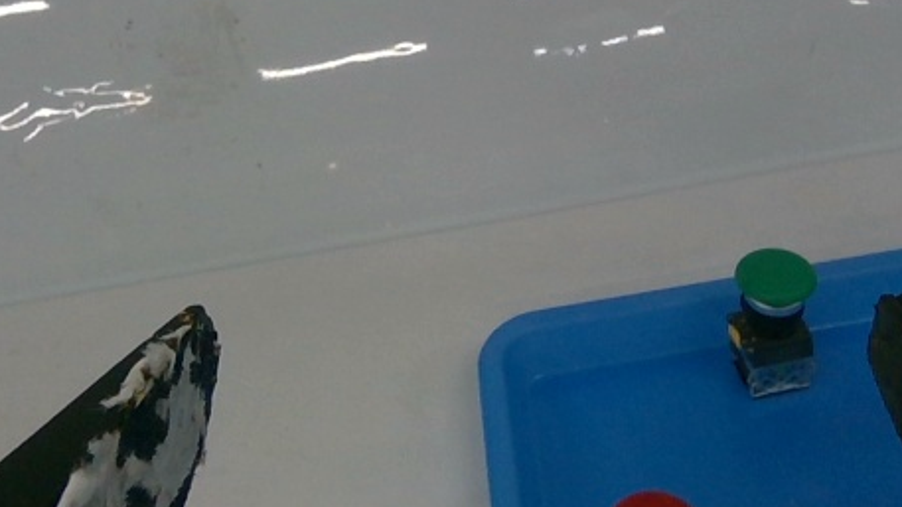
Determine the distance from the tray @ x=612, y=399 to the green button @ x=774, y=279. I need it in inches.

4.4

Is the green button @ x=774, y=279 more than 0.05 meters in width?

no

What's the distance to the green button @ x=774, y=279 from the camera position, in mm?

388

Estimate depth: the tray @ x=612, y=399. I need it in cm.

43.2

